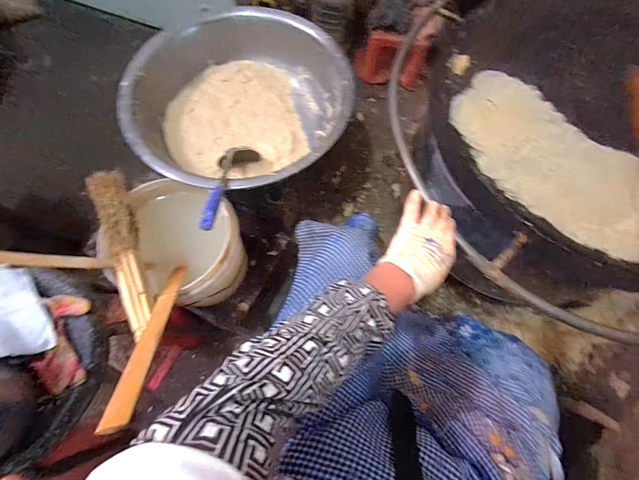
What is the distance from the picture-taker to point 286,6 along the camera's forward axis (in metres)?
1.127

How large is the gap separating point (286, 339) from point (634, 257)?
1.711 feet

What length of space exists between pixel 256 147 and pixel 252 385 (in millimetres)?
666

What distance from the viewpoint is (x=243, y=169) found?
2.498 feet

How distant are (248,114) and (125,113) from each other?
0.941 feet

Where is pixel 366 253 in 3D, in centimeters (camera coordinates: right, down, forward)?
(7.5, 2.2, 49.1)

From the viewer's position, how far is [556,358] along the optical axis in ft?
2.971

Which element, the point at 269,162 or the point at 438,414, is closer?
the point at 438,414

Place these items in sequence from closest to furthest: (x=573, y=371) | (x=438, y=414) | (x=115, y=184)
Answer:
(x=438, y=414), (x=115, y=184), (x=573, y=371)

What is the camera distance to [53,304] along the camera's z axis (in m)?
0.461

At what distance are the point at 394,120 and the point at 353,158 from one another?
0.547 metres

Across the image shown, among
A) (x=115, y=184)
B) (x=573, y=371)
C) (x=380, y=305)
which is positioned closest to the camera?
(x=380, y=305)

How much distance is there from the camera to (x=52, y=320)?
468 mm

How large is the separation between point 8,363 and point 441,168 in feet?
2.440

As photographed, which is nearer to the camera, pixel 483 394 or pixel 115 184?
pixel 483 394

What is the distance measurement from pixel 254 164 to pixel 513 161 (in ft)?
1.835

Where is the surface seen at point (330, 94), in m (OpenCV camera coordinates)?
(0.030, -0.396, 0.832)

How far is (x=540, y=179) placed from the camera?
0.474m

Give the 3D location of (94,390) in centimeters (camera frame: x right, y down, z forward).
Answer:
(-33.5, 22.3, 46.7)

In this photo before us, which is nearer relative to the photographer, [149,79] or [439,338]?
[439,338]

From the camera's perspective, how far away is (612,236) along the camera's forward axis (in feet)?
1.505

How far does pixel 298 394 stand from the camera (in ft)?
0.837

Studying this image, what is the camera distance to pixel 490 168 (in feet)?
1.612
